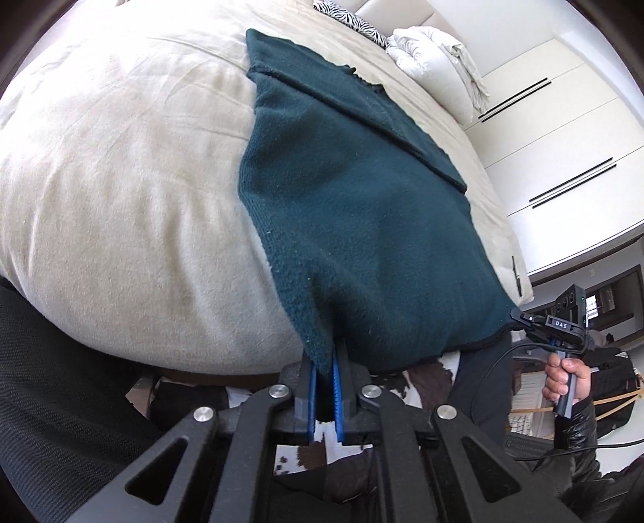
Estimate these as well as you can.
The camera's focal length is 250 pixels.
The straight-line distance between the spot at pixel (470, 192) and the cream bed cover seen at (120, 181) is 72 cm.
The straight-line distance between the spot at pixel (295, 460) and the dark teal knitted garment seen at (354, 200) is 24 cm.
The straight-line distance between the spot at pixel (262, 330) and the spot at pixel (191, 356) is 4 cm.
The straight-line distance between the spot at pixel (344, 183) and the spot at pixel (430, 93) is 140 cm.
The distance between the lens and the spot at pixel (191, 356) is 11 cm.
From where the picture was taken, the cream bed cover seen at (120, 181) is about 9 cm away.
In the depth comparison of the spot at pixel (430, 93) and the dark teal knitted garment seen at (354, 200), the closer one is the dark teal knitted garment seen at (354, 200).
